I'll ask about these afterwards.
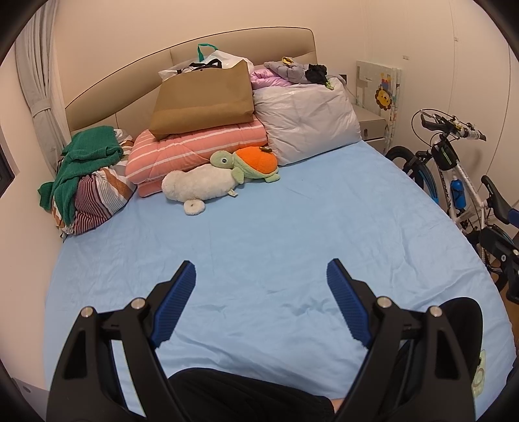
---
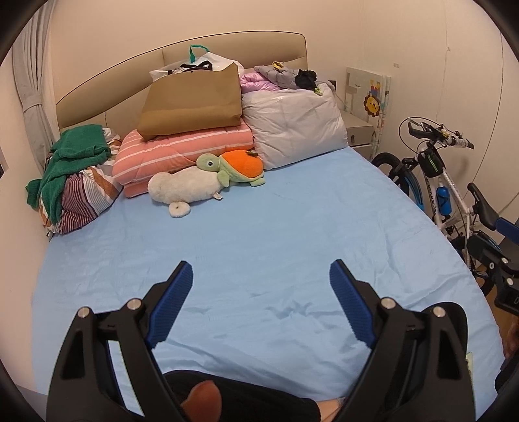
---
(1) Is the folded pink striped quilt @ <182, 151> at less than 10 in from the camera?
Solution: No
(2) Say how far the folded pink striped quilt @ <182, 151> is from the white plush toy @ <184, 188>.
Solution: That's roughly 6.5 in.
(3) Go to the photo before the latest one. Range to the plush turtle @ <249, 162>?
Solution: Close to 27.6 in.
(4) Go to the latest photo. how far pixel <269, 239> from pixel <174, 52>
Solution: My estimate is 43.7 in.
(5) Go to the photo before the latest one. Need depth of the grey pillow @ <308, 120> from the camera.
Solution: Estimated at 28.4 in.
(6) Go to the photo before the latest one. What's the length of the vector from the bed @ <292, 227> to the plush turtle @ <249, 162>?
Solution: Just about 11.2 in.
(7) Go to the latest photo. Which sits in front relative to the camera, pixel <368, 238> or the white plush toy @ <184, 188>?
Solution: That's pixel <368, 238>.
